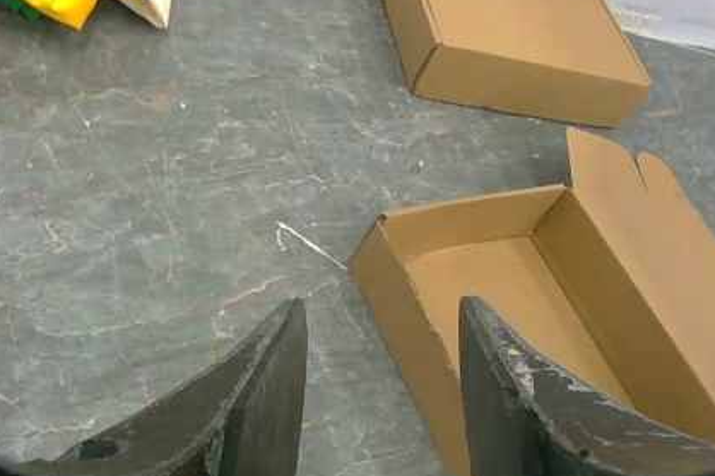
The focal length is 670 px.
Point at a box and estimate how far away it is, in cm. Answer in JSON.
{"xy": [498, 31], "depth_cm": 63.3}
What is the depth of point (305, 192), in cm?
50.9
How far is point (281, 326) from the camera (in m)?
0.12
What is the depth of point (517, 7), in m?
0.67
